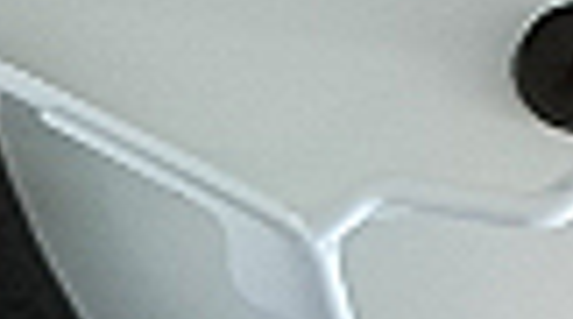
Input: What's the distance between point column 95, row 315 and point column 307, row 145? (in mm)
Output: 85
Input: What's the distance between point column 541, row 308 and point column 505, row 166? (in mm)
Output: 42
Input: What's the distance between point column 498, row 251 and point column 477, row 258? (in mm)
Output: 6
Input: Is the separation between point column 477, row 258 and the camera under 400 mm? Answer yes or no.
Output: Yes
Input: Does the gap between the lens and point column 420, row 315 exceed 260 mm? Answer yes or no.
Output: No
